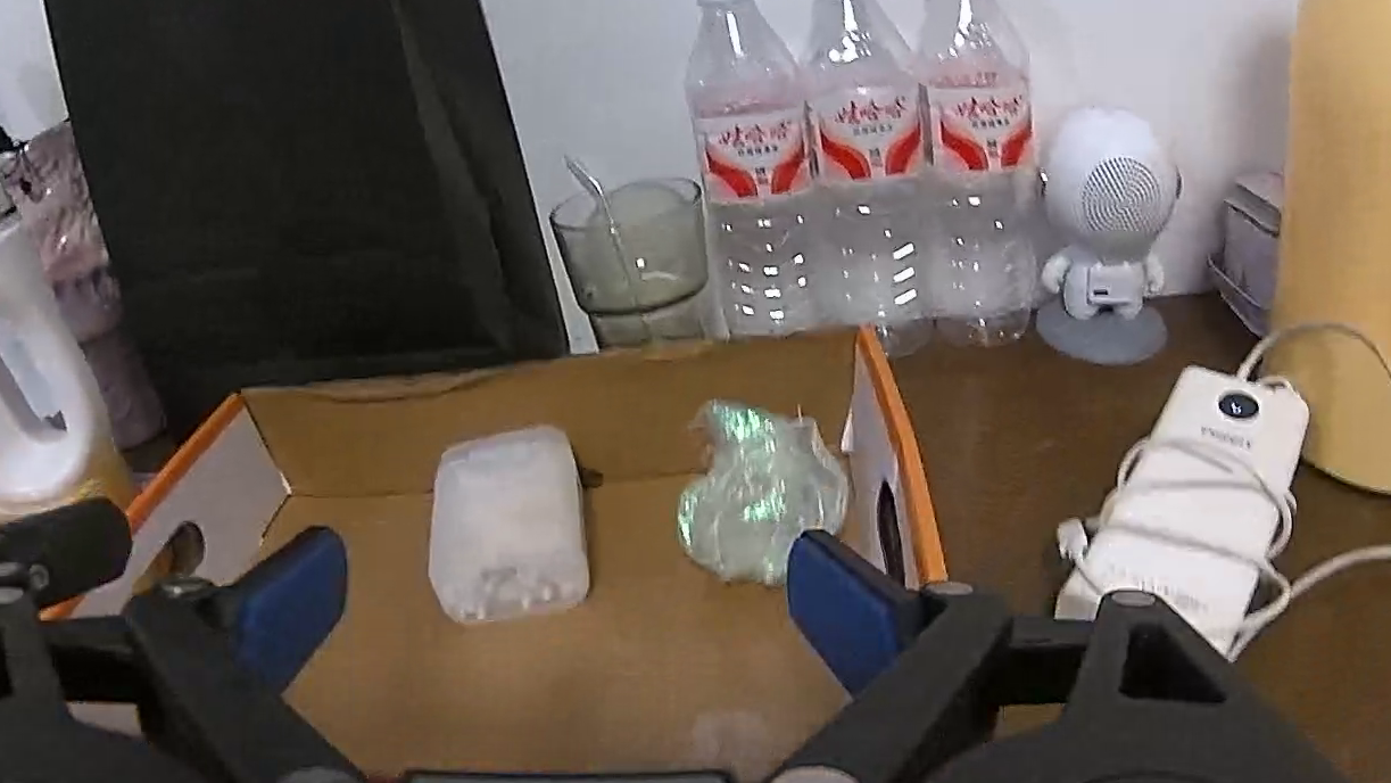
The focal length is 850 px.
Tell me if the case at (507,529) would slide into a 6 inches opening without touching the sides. yes
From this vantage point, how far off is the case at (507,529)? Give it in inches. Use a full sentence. In camera coordinates, the case at (507,529) has a depth of 14 inches.
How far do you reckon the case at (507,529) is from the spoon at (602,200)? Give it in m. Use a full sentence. Between the case at (507,529) and the spoon at (602,200), the distance is 0.23 metres.
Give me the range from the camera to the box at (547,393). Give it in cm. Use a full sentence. Along the camera's viewing axis, the box at (547,393) is 40 centimetres out.
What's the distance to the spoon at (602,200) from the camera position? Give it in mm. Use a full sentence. The range from the camera to the spoon at (602,200) is 499 millimetres.
